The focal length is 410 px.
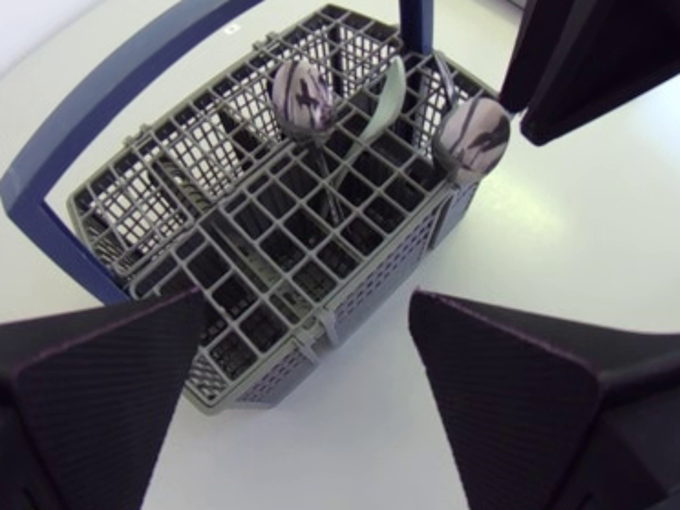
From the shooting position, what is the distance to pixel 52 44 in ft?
1.46

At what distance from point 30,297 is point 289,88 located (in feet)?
1.03

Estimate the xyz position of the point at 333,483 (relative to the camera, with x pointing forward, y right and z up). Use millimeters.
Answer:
(247, -1, -153)

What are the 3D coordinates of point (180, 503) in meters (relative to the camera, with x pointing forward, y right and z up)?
(0.242, -0.107, -0.182)

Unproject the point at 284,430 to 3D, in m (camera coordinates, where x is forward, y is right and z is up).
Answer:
(0.262, -0.035, -0.120)

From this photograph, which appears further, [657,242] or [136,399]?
[657,242]

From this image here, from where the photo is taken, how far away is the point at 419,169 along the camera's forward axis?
19.5 centimetres

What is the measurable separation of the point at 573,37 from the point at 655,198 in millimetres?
308

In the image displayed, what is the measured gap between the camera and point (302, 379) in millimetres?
267

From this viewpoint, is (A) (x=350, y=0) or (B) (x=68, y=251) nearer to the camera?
(B) (x=68, y=251)

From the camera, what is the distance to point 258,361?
162mm

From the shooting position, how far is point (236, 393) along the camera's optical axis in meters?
0.16

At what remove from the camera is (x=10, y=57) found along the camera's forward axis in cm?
42.8

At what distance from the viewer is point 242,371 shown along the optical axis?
0.16 meters

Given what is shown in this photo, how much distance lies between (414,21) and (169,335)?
0.20 metres

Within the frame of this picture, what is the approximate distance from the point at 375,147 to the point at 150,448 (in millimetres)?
169

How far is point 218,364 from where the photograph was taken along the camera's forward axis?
0.17 metres

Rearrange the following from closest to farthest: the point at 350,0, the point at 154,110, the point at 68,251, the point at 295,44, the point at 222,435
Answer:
the point at 68,251, the point at 295,44, the point at 222,435, the point at 154,110, the point at 350,0

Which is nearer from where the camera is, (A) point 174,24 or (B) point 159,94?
(A) point 174,24

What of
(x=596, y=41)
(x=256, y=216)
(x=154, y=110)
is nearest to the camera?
(x=596, y=41)

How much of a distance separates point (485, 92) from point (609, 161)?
0.21 metres

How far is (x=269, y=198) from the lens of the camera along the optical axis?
19.2 cm

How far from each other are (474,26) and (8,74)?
2.157 ft
